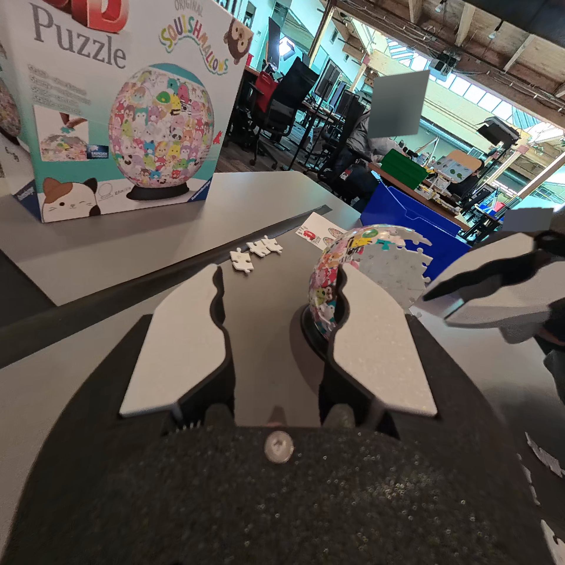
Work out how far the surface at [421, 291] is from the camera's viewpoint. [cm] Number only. 25.1
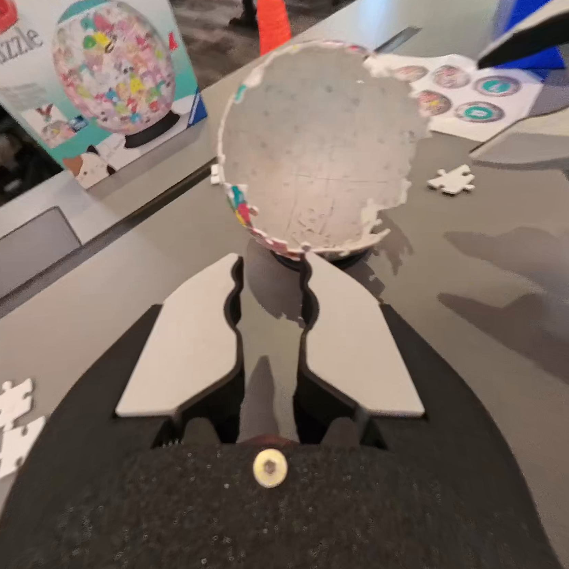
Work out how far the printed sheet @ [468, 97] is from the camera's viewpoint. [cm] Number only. 30.9
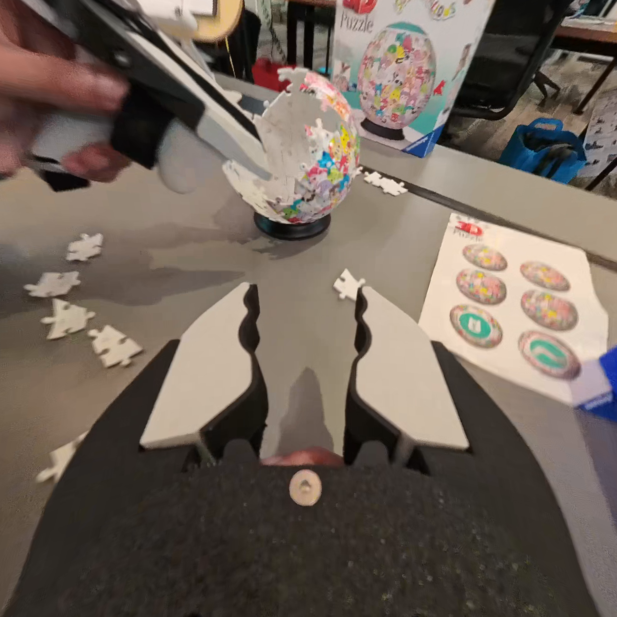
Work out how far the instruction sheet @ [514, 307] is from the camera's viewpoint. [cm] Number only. 24.3
